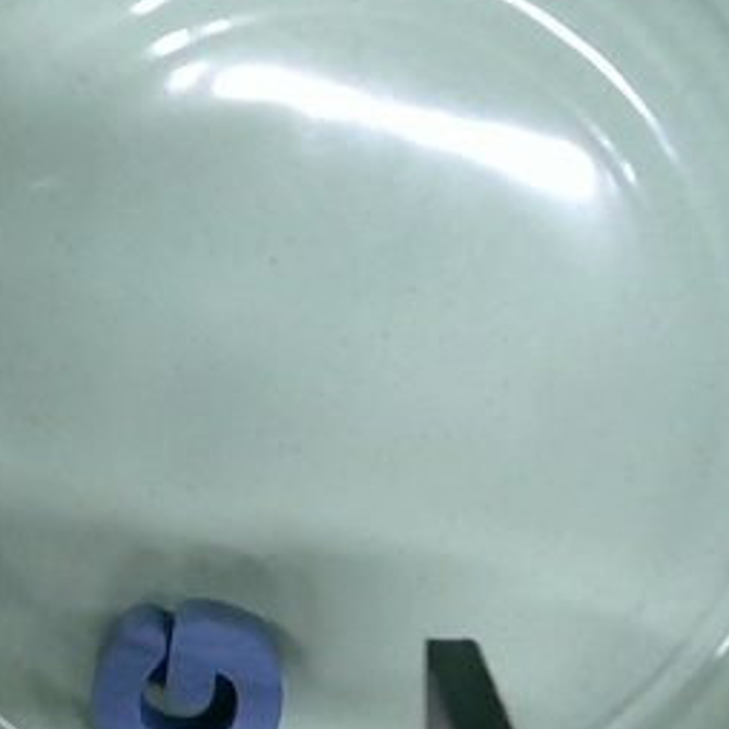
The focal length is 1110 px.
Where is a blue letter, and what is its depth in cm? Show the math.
Pixel: (187, 684)
Edge pixels: (93, 697), (282, 697)
Apparent size = 282 − 93 = 189 px
True size ≈ 3.0 cm
Depth = focal length × true size ÷ apparent size = 1110 × 3.0 ÷ 189 = 17.6 cm
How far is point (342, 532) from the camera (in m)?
0.182
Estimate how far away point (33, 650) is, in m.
0.179
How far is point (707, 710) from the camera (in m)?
0.186
